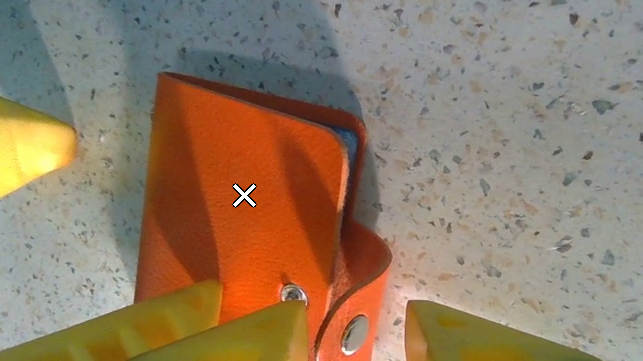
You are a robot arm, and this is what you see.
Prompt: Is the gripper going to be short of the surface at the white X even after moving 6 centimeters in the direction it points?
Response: No

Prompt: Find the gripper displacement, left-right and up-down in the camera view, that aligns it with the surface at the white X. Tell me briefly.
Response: Shift it 3.0 centimeters to the left and 1.3 centimeters up.

